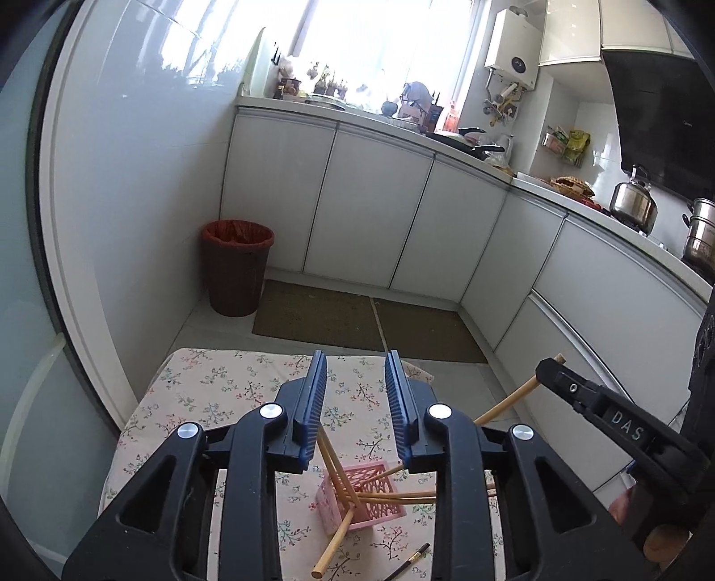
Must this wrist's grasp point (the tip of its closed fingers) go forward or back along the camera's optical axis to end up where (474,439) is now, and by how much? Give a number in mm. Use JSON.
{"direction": "back", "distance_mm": 66}

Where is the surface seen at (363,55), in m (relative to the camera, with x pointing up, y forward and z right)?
(1.432, 1.212, 0.038)

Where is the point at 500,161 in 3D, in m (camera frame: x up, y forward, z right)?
(0.737, 1.276, 0.806)

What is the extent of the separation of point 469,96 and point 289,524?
6.511 feet

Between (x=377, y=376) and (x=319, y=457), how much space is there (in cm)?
21.3

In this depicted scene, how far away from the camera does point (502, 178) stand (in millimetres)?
1031

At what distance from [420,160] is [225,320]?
964 mm

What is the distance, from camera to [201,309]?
0.928m

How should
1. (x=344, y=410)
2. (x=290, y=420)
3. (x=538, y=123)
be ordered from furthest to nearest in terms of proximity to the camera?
(x=538, y=123)
(x=344, y=410)
(x=290, y=420)

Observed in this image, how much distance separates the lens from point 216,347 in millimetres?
804

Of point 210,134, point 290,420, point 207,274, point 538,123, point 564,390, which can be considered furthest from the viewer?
point 538,123

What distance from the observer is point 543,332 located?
80.8cm

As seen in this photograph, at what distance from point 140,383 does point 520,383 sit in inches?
48.32

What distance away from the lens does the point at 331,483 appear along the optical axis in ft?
0.800

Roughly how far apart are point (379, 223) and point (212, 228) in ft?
2.173

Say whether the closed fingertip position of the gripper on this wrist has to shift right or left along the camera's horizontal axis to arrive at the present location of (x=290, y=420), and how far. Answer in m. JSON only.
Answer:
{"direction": "left", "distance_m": 0.021}

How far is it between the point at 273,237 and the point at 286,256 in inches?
9.70

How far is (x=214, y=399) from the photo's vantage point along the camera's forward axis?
38.4 centimetres

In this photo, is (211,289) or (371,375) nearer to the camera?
(371,375)

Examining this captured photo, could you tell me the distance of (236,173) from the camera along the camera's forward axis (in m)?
0.933

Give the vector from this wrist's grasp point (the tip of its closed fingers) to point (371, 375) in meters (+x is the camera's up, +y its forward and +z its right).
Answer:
(-0.130, 0.397, 0.028)

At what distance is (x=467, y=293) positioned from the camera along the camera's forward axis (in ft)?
4.371

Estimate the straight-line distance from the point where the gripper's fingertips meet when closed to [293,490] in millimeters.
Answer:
304

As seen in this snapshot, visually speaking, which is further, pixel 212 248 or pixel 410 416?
pixel 212 248

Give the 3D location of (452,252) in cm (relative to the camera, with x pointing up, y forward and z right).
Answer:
(18.2, 122.0, 43.7)

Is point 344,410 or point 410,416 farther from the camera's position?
point 344,410

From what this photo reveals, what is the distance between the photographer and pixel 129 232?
418mm
